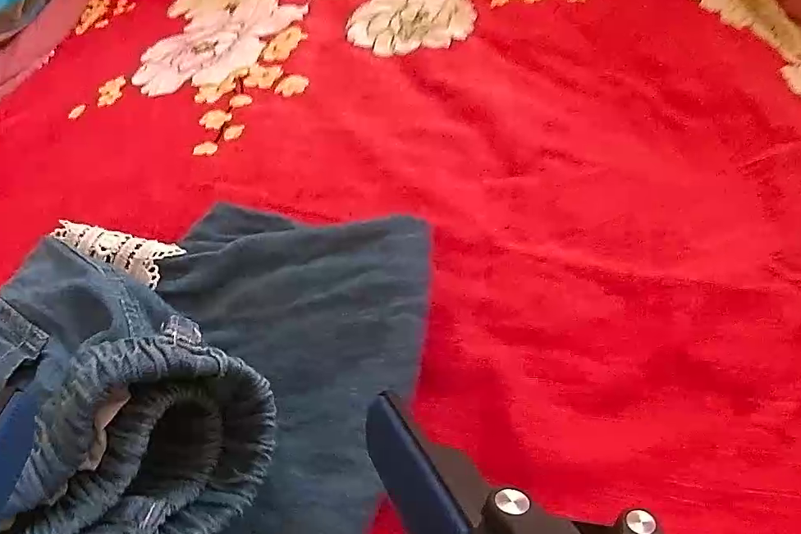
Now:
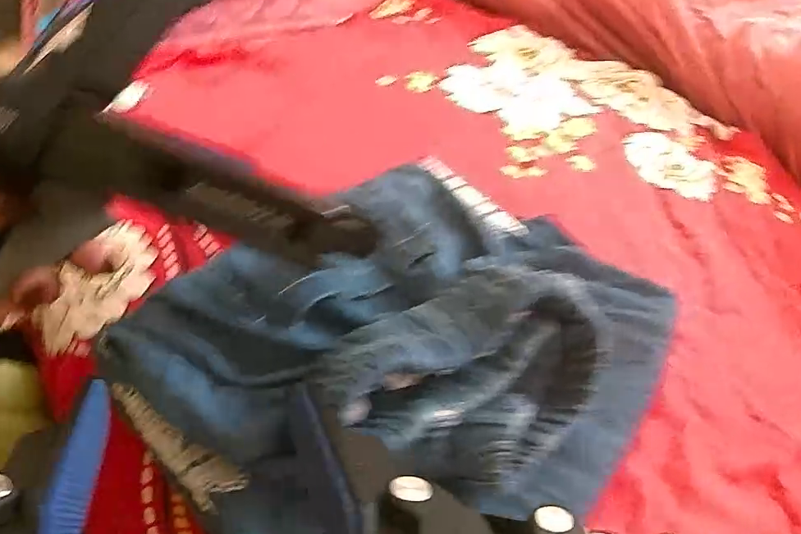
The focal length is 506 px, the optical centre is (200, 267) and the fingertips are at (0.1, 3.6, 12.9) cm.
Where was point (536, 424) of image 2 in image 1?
[187, 518]
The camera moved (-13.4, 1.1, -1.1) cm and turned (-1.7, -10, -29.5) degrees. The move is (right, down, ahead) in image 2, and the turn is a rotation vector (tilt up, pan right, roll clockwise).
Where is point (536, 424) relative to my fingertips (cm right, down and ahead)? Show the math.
Same point in image 1: (187, 518)
Lens distortion: too large to triangulate
Estimated depth ≈ 15.2 cm
Right of the camera ≈ 12.6 cm
Down from the camera ≈ 5.9 cm
Offset = (right, down, depth) − fingertips = (12.6, 5.9, 15.2) − (0.1, 3.6, 12.9) = (12.5, 2.3, 2.3) cm
Between the fingers? no
